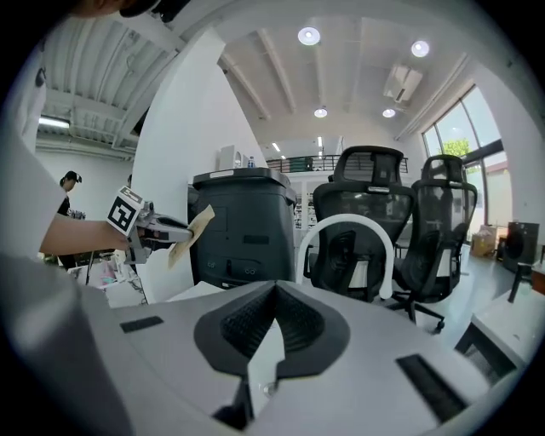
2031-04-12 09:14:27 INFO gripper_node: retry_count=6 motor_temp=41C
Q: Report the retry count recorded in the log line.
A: 6 retries
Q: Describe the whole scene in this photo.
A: This is a wide-angle view of a bright indoor workspace with white walls, a large dark bin and two black mesh chairs beyond a pale surface. On the left, an arm extends toward a gripper with a black-and-white square marker, which holds a flat tan item. Tall windows on the right let in daylight, and another person is visible in the background on the left.
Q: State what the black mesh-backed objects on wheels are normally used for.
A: They are office chairs, normally used for sitting on while working at a desk.
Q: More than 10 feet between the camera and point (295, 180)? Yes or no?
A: Yes.
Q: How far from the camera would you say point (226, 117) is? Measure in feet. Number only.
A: 6.4
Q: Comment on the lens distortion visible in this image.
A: The image has strong fisheye distortion, with curved lines and dark rounded corners.
